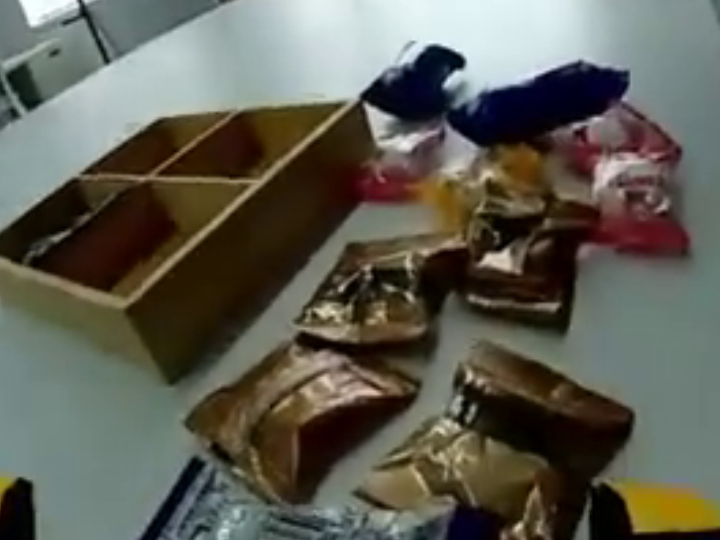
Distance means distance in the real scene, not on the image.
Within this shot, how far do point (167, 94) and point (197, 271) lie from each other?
54.7 centimetres

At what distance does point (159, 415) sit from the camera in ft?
0.760

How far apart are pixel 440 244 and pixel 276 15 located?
2.977ft

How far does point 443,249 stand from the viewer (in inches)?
9.78

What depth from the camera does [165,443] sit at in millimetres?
218

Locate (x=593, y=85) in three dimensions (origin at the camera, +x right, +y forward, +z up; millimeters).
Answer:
(144, 314, 108)

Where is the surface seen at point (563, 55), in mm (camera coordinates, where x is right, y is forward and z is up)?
(178, 445, 179)

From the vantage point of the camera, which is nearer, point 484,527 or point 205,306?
point 484,527

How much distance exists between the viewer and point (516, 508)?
149mm

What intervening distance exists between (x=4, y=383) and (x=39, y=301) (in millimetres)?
54

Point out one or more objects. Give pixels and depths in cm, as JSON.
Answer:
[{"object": "wooden tray", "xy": [173, 222], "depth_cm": 34.4}]

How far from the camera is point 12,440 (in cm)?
23.6

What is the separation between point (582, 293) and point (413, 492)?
0.113 meters

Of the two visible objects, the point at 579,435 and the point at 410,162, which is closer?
the point at 579,435

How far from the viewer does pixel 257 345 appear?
255mm

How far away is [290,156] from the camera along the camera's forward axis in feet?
0.977

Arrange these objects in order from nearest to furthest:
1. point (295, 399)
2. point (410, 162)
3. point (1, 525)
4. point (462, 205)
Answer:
point (1, 525) → point (295, 399) → point (462, 205) → point (410, 162)

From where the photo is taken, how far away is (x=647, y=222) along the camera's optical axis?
227mm
